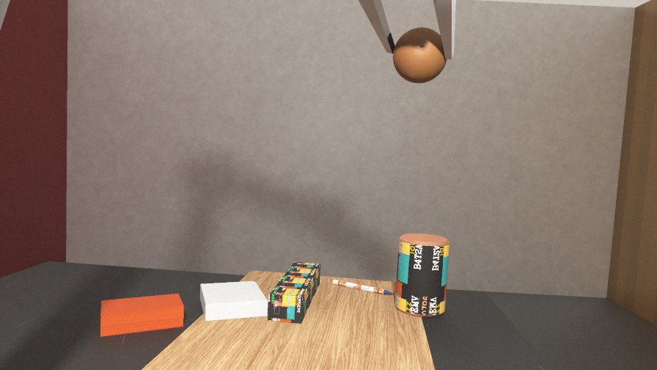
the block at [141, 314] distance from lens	54.6 cm
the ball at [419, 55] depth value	52.3 cm
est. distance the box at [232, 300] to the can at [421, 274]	26.6 cm
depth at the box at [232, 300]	60.3 cm
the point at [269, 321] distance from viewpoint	59.5 cm
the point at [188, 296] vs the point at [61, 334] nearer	The point at [61, 334]
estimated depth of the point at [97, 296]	66.5 cm
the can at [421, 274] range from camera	63.2 cm
